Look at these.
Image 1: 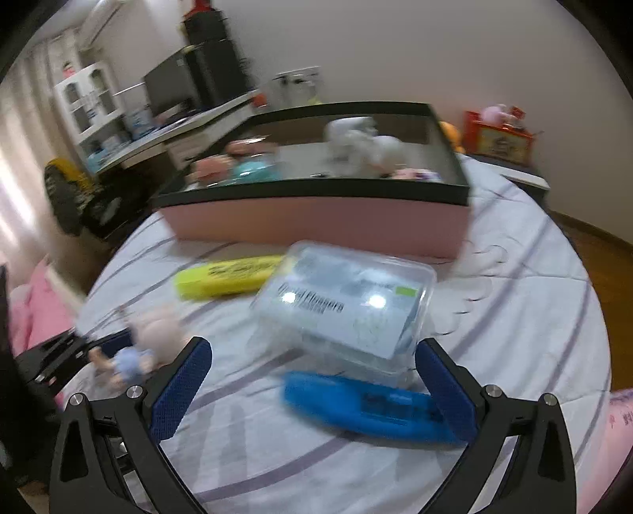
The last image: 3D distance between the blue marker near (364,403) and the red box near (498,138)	1181 millimeters
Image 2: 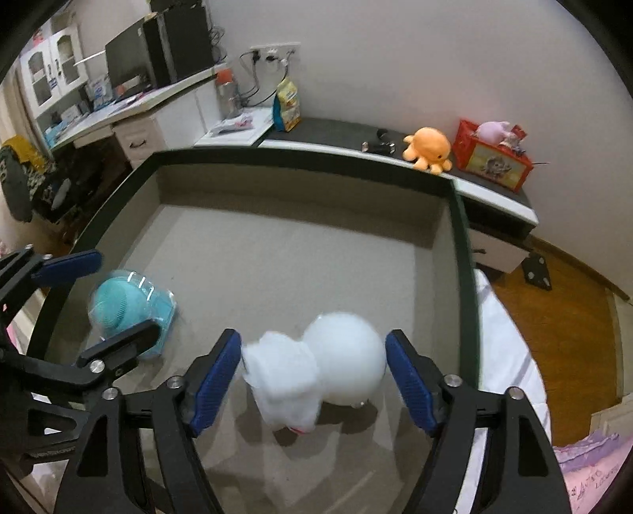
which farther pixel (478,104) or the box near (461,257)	pixel (478,104)
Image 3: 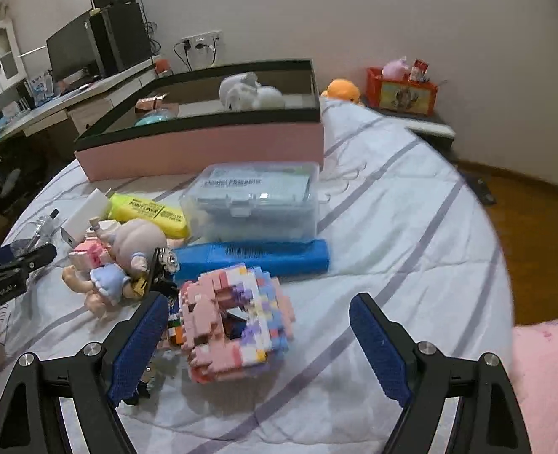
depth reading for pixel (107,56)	831 millimeters
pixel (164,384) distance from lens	111 millimeters
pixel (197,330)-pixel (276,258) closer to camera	pixel (197,330)
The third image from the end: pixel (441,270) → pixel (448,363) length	86 millimeters
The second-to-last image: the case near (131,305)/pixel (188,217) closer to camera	the case near (131,305)
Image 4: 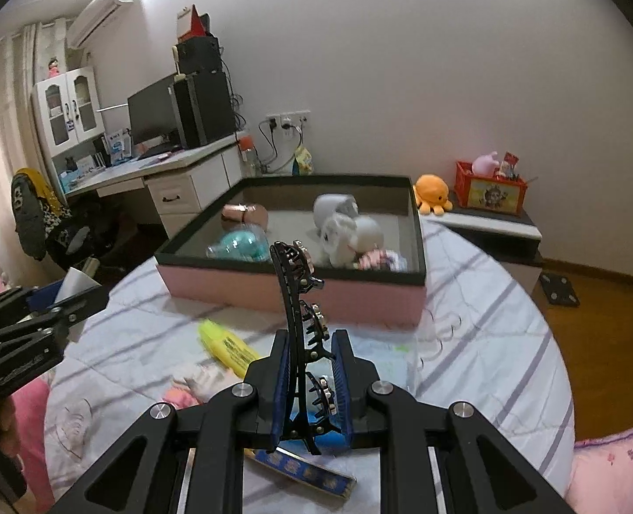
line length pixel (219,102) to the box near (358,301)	1331 millimeters
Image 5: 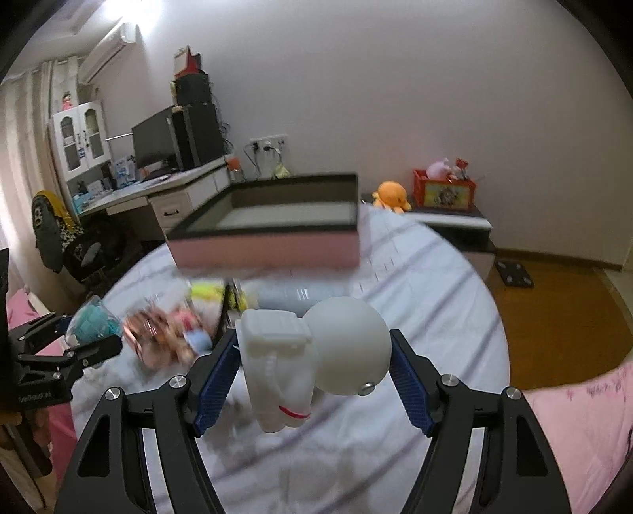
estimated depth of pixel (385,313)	222 millimeters
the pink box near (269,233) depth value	285 millimeters
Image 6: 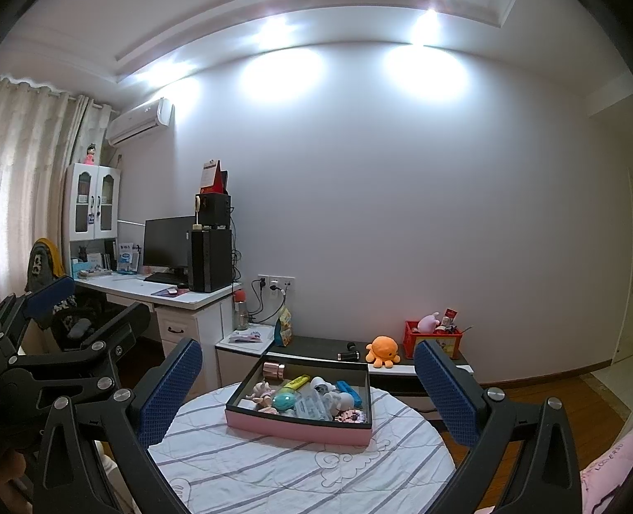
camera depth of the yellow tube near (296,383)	565 millimeters
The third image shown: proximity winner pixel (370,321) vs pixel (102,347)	pixel (102,347)
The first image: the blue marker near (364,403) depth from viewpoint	99 millimeters
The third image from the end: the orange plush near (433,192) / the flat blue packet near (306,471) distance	1069 millimeters
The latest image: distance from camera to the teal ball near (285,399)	469 millimeters
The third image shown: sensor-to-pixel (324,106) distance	327 millimeters
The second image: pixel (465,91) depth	644 millimeters
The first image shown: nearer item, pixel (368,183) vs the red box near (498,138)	pixel (368,183)
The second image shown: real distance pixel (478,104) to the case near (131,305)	1229 millimeters
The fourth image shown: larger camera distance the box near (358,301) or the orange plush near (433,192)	the orange plush
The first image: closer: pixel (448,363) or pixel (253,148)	pixel (448,363)
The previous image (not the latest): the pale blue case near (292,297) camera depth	219 millimeters
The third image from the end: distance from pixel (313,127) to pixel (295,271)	1327 millimeters
